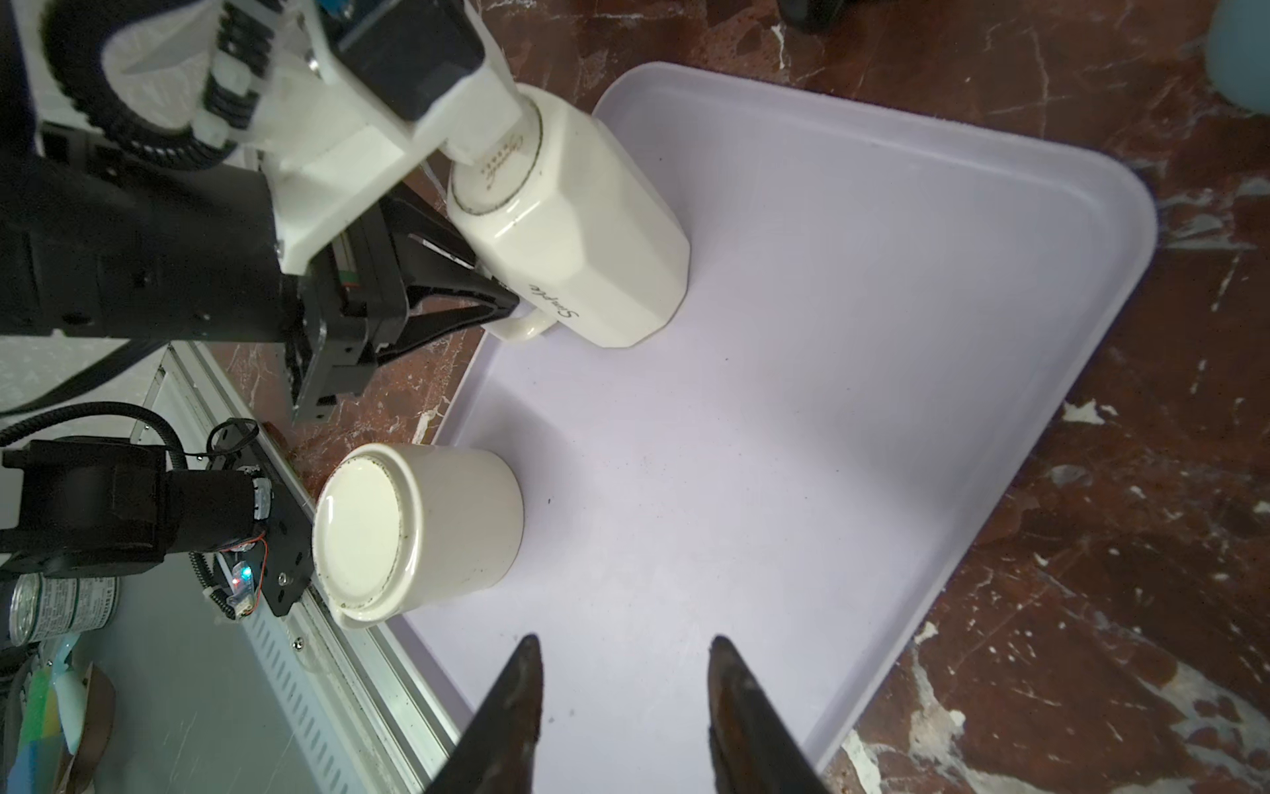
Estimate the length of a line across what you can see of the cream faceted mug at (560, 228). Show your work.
Actual span ≈ 7.7 cm
Edges: (496, 277), (638, 169)
Apparent span = √((638 − 496)² + (277 − 169)²) = 178 px
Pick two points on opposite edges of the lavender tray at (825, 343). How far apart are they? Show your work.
Actual span ≈ 23.8 cm
Edges: (538, 337), (968, 546)
Apparent span = √((968 − 538)² + (546 − 337)²) = 478 px
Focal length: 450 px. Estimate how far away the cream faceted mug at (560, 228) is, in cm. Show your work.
Depth = focal length × actual span ÷ apparent span = 450 × 7.7 ÷ 178 = 19.5 cm
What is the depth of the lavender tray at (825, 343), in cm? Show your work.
Depth = focal length × actual span ÷ apparent span = 450 × 23.8 ÷ 478 = 22.4 cm
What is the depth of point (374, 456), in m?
0.23
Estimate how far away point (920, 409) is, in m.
0.19
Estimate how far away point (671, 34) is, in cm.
28.1
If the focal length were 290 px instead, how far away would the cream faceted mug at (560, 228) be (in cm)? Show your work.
Depth = focal length × actual span ÷ apparent span = 290 × 7.7 ÷ 178 = 12.5 cm
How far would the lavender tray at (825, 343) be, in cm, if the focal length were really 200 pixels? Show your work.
Depth = focal length × actual span ÷ apparent span = 200 × 23.8 ÷ 478 = 10.0 cm
